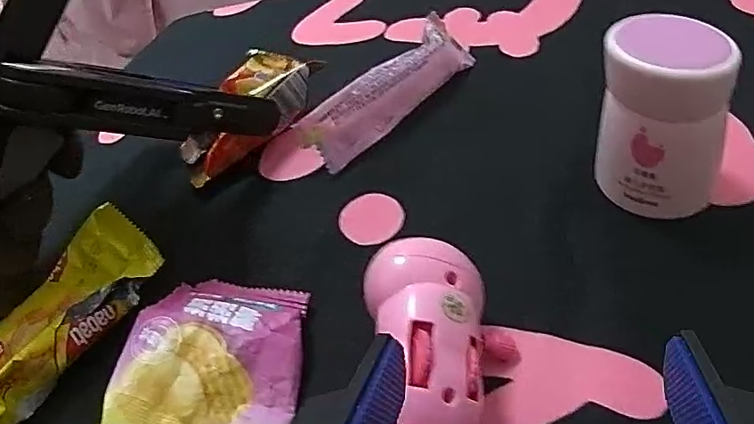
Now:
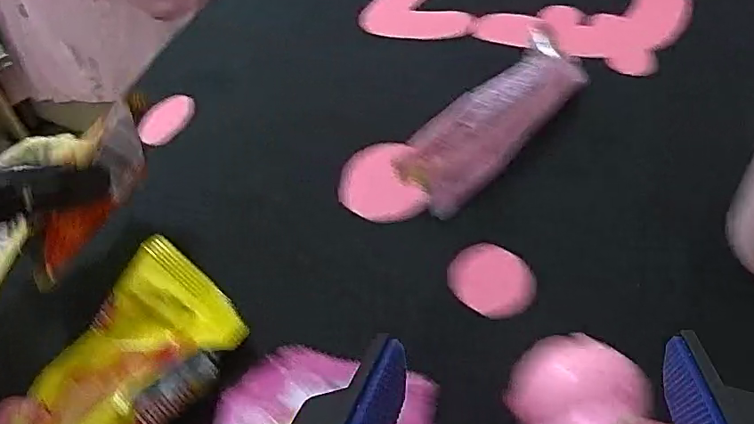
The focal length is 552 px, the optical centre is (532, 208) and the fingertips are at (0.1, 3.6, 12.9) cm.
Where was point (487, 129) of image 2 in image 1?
[375, 99]
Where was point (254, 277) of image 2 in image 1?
[177, 228]
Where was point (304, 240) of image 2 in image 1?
[221, 199]
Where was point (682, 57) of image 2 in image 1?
[565, 40]
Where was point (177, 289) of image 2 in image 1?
[116, 242]
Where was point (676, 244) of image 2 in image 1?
[539, 183]
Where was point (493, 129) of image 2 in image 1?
[381, 99]
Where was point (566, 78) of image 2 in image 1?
[452, 59]
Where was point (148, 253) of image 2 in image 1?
[97, 218]
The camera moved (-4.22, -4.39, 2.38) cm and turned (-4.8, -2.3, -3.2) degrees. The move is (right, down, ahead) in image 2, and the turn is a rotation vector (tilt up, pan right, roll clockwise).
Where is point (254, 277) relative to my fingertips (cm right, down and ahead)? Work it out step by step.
Match in image 1: (177, 228)
Lens distortion: significant, but it mostly cancels in the depth
Without the rotation = (177, 228) rotated by (4.8, 2.3, 3.2) degrees = (208, 163)
Shift in y = 163 - 277 = -114 px
Pixels from centre = 163 - 208 = -45 px
Depth = (focal length · move down - pixels from centre · move ahead) / shift = (552 · (-4.39) - (-45) · 2.38) / (-114) = (-2423.28 - (-107.1)) / (-114) = -2316.18 / (-114) = 20.3 cm
Right of the camera ≈ -11.3 cm
Down from the camera ≈ 2.8 cm
Offset = (right, down, depth) - fingertips = (-11.3, 2.8, 20.3) - (0.1, 3.6, 12.9) = (-11.4, -0.8, 7.4) cm
Between the fingers? no
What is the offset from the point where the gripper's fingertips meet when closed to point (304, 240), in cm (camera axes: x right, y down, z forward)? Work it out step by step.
Match in image 1: (221, 199)
Lens distortion: significant, but it mostly cancels in the depth
Without the rotation = (221, 199) rotated by (4.8, 2.3, 3.2) degrees = (250, 137)
Shift in y = 137 - 240 = -103 px
Pixels from centre = 137 - 208 = -71 px
Depth = (focal length · move down - pixels from centre · move ahead) / shift = (552 · (-4.39) - (-71) · 2.38) / (-103) = (-2423.28 - (-168.98)) / (-103) = -2254.3 / (-103) = 21.9 cm
Right of the camera ≈ -9.6 cm
Down from the camera ≈ 1.3 cm
Offset = (right, down, depth) - fingertips = (-9.6, 1.3, 21.9) - (0.1, 3.6, 12.9) = (-9.7, -2.3, 9.0) cm
Between the fingers? no
